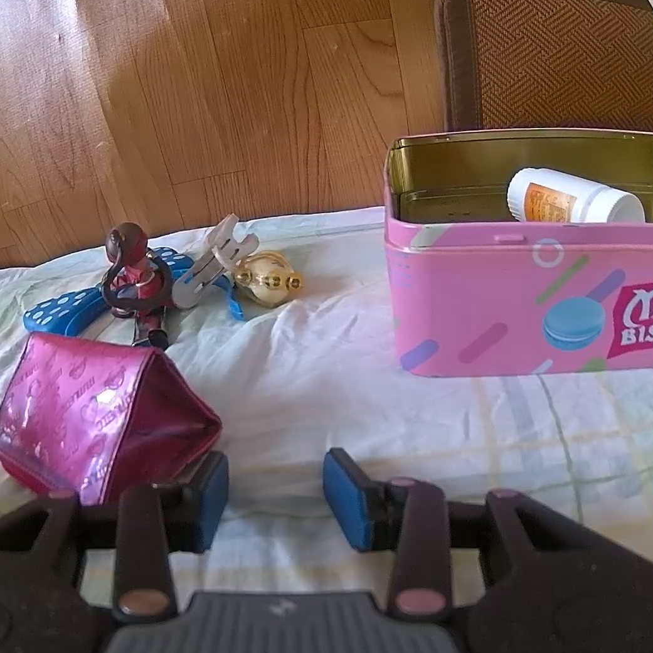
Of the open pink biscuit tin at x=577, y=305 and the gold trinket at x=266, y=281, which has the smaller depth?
The open pink biscuit tin is closer.
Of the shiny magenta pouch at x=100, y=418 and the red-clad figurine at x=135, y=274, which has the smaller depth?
The shiny magenta pouch is closer.
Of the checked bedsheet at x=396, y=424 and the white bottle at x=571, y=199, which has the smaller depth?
The checked bedsheet is closer.
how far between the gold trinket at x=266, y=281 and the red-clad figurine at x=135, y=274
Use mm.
Roughly 89 mm.
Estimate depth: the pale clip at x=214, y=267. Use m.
Somewhere near 0.317 m.
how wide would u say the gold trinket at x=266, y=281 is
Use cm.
It's about 4.0 cm across.
